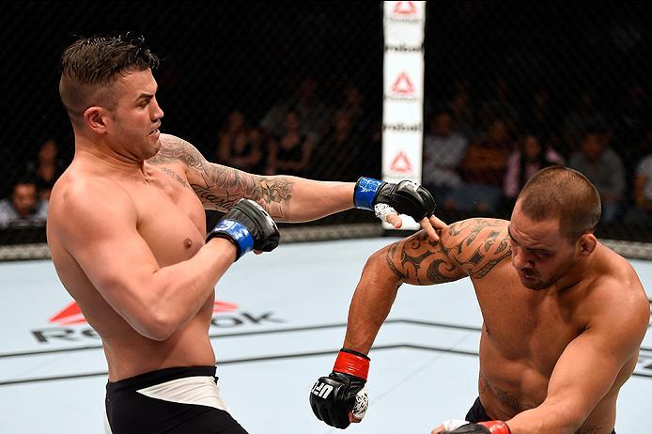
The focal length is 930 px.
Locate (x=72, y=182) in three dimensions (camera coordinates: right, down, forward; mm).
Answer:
(-526, -71, 1939)

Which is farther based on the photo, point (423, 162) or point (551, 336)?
point (423, 162)

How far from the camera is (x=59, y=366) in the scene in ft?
12.6

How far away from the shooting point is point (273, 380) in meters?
3.68

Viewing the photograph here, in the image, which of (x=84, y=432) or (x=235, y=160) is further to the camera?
(x=235, y=160)

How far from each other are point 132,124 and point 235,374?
193cm

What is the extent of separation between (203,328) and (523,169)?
4.76 m

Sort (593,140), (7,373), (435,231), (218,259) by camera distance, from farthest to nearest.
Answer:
(593,140) → (7,373) → (435,231) → (218,259)

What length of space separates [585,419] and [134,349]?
103cm

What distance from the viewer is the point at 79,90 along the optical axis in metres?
1.99

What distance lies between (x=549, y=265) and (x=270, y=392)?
5.85 feet

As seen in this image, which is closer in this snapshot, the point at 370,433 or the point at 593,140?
the point at 370,433

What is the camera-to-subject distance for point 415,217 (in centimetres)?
243

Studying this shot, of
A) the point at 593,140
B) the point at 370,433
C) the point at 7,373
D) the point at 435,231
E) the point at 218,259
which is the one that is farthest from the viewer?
the point at 593,140

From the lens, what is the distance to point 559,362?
2.03 metres

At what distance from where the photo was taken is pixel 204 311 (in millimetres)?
2170

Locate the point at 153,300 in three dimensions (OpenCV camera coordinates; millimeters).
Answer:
(-338, 163, 1832)

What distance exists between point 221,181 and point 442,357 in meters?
1.67

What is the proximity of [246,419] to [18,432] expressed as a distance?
0.78 metres

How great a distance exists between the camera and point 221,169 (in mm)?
2670

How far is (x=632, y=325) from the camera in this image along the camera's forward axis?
79.3 inches

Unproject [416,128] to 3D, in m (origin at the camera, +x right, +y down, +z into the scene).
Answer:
(0.57, -0.56, 5.87)

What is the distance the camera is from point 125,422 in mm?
2053
